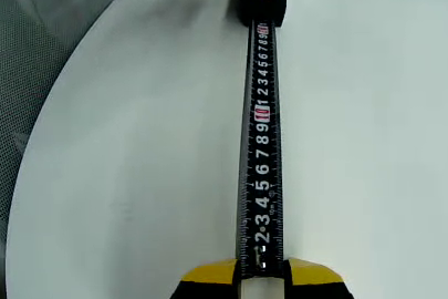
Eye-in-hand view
(1) Estimate the tape measure at pixel (x=261, y=254)'s real width, not how big it looks in the image. In m, please. No need to be exact. Just the number.
Solution: 0.02
(2) Tell me the distance from the viewpoint to the tape measure at pixel (x=261, y=254). In m, please. No need to be exact. Just the number.
Solution: 0.11
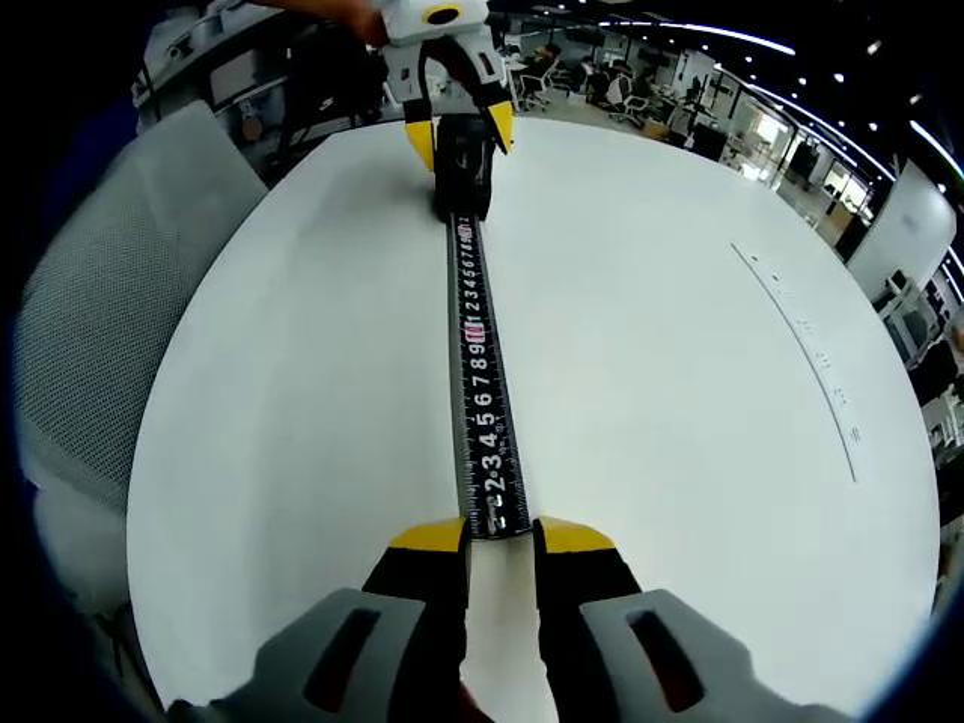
(3) Tell me the distance from the viewpoint to the tape measure at pixel (x=487, y=452). In m, please. No need to be exact. Just the number.
Solution: 0.13
